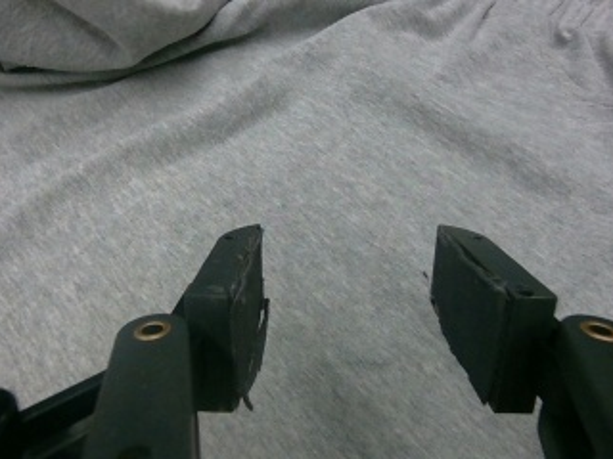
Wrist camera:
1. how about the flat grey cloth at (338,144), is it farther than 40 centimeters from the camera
No
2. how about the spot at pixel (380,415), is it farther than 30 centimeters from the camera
No
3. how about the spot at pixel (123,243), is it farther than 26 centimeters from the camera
No
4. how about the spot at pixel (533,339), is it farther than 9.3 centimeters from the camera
No
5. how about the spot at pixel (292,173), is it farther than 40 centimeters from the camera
No
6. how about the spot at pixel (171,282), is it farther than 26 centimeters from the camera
No
